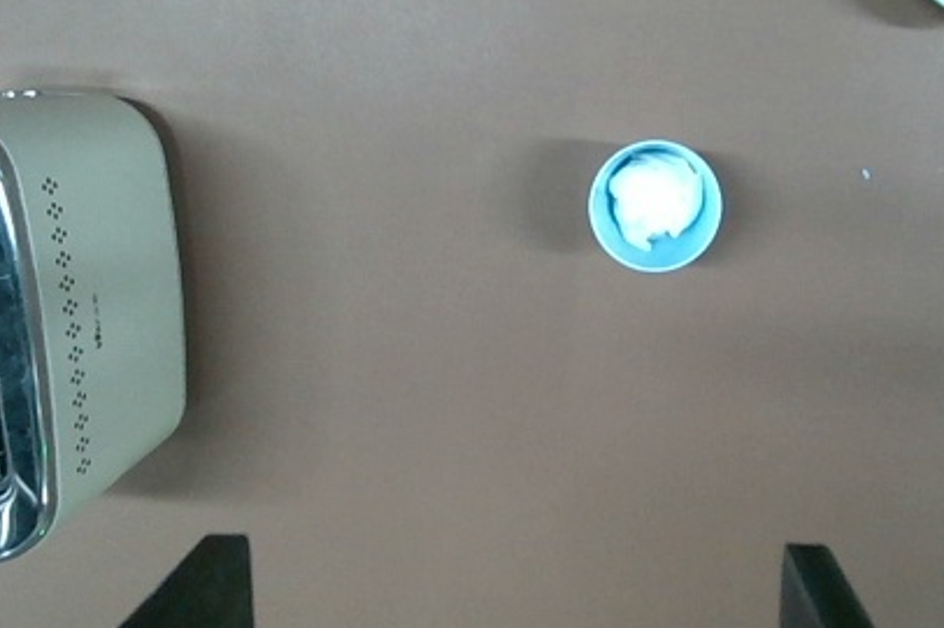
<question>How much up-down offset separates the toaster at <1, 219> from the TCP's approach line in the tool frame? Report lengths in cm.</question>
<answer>5.3 centimeters up</answer>
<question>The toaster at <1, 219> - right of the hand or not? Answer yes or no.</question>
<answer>No</answer>
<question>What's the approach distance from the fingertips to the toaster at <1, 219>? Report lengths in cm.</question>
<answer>About 28.9 centimeters</answer>
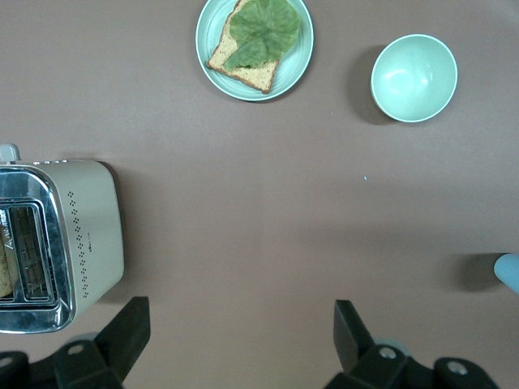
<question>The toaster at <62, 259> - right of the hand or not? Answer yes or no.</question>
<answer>No</answer>
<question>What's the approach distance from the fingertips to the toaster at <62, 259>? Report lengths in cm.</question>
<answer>About 28.0 centimeters</answer>
